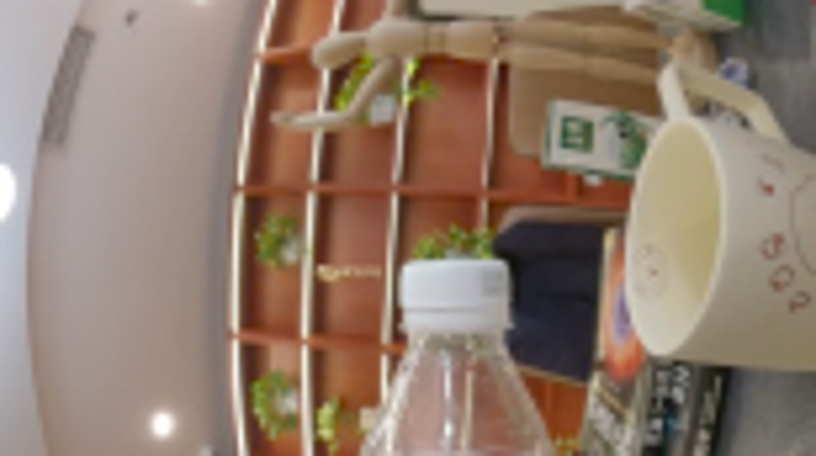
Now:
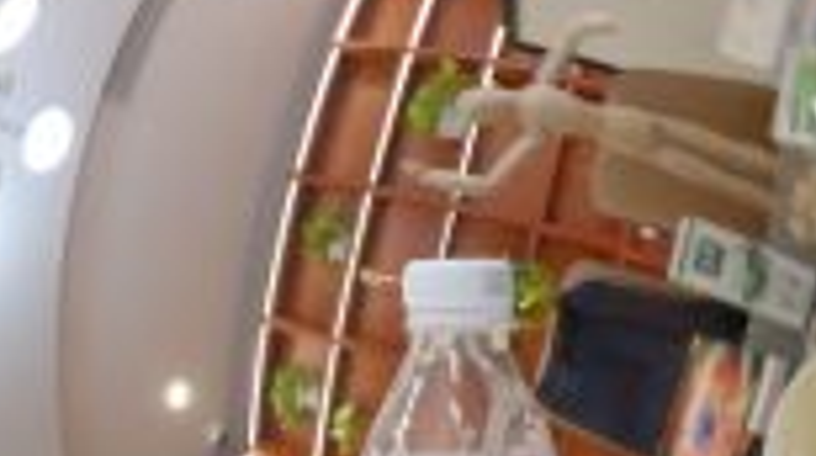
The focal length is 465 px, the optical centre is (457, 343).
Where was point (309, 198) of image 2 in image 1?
[257, 209]
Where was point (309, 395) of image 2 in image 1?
[289, 400]
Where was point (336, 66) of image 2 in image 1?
[261, 76]
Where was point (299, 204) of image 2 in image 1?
[247, 216]
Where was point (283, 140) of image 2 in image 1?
[222, 157]
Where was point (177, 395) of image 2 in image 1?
[162, 423]
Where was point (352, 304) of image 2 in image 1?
[315, 304]
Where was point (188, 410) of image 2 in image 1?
[175, 437]
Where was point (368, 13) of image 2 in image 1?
[285, 19]
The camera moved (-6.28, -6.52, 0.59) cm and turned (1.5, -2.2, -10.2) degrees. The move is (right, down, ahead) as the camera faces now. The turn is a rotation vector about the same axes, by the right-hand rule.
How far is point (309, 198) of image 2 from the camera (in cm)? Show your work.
Same point in image 1: (257, 209)
Lens distortion: too large to triangulate
Estimated depth: about 240.7 cm
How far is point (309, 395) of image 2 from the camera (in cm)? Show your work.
Same point in image 1: (289, 400)
Lens distortion: too large to triangulate
Estimated depth: about 244.6 cm
